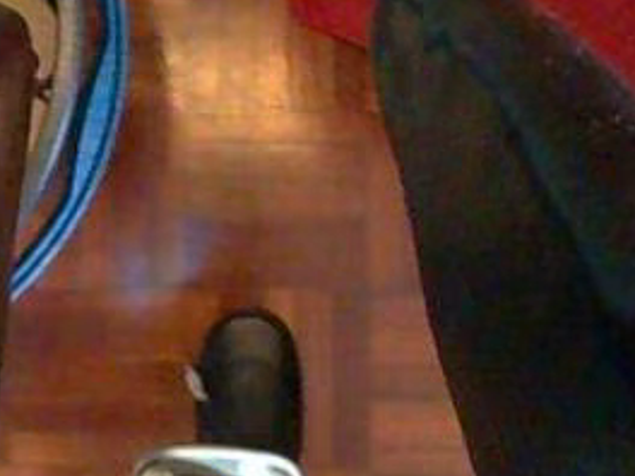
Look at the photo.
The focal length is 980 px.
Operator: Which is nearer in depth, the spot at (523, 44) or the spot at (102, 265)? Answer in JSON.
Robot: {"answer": "spot at (523, 44)"}
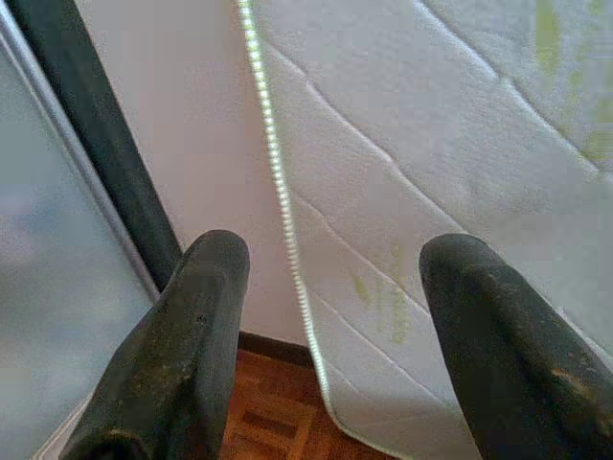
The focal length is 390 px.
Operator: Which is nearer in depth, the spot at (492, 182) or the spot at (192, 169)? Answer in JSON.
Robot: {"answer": "spot at (492, 182)"}
